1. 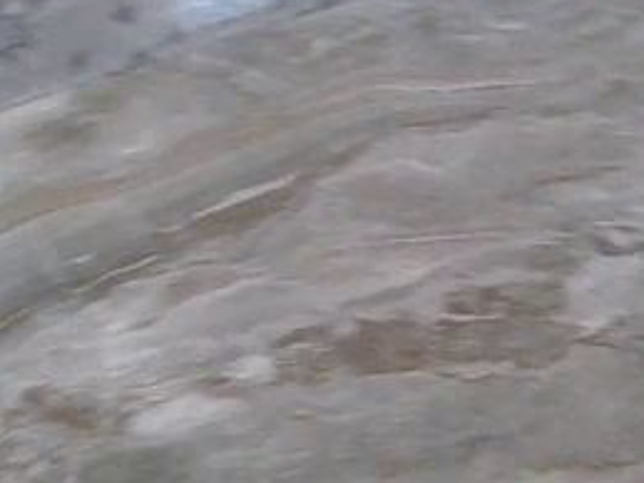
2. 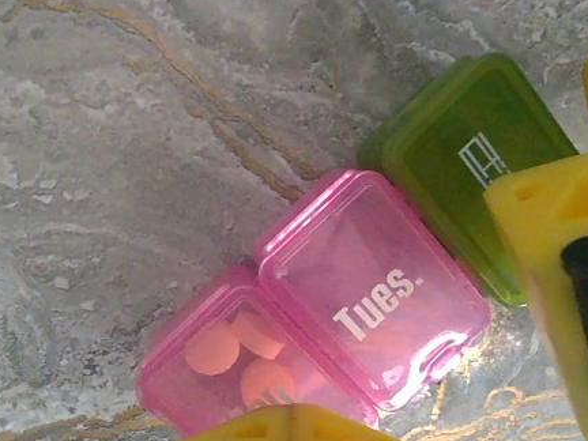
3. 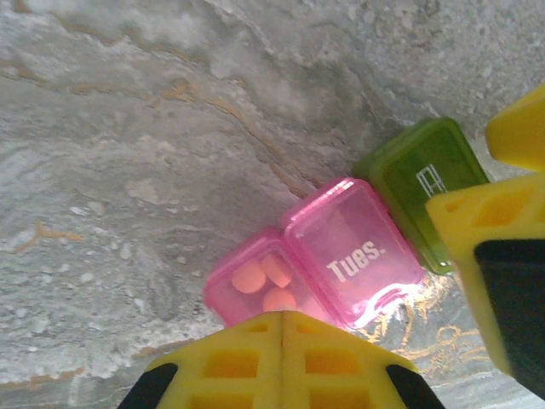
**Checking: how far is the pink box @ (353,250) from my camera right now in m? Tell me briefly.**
Looks like 0.095 metres.

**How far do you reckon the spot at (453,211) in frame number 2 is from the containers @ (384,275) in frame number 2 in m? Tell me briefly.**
About 0.016 metres, straight-line.

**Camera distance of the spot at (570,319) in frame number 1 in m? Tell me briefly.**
It's roughly 0.378 metres from the lens.

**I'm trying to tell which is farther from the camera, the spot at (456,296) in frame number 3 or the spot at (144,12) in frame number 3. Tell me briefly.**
Farther: the spot at (456,296) in frame number 3

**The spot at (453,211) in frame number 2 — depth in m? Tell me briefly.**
About 0.093 metres.

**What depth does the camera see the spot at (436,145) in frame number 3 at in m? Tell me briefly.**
0.092 metres, roughly.

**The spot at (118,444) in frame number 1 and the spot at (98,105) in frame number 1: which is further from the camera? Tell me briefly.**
the spot at (98,105) in frame number 1

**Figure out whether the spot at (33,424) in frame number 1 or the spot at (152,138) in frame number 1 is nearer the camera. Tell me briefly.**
The spot at (33,424) in frame number 1 is in front.

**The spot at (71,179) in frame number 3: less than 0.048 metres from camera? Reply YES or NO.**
NO

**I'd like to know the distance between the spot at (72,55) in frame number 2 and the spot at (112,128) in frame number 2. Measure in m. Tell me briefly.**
Close to 0.015 metres.

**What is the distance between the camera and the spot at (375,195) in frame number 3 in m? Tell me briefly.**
I'd estimate 0.094 metres.

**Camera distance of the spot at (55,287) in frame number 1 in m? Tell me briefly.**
Depth: 0.384 metres.

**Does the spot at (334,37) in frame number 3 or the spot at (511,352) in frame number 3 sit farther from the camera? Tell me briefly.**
I think the spot at (334,37) in frame number 3.

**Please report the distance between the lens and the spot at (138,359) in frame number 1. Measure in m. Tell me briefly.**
Approximately 0.360 metres.

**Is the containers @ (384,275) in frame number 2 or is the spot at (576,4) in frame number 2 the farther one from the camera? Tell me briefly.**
The spot at (576,4) in frame number 2, it's more distant.

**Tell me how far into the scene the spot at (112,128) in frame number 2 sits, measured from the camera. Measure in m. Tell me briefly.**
Maybe 0.104 metres.

